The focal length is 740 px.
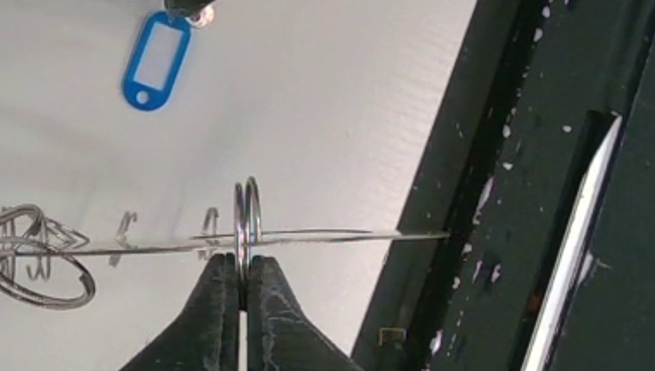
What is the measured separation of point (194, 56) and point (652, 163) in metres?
0.241

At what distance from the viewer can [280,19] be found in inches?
14.17

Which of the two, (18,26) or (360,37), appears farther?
(360,37)

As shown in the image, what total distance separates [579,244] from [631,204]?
0.036 meters

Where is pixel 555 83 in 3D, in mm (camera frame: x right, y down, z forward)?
(115, -52, 392)

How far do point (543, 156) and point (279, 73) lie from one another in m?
0.141

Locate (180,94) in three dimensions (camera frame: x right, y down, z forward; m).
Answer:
(-0.070, -0.043, 0.345)

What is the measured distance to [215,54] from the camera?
0.350m

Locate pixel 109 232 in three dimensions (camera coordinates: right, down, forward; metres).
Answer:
(-0.100, 0.021, 0.332)

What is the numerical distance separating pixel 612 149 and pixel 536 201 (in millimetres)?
51

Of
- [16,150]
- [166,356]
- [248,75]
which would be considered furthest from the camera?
[248,75]

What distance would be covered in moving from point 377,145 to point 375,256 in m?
0.054

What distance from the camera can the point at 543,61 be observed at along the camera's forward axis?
15.41 inches

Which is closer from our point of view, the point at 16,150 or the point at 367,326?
the point at 16,150

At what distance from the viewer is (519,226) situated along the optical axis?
38.2 cm

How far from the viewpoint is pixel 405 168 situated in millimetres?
372

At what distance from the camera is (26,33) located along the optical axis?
327 millimetres

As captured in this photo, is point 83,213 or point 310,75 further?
point 310,75

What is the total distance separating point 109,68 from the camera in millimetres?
337

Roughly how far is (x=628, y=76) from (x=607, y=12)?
3.5 centimetres

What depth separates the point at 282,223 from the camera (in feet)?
1.161

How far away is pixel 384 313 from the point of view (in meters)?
0.368

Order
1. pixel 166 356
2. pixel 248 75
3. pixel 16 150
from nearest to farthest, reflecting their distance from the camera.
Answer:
1. pixel 166 356
2. pixel 16 150
3. pixel 248 75
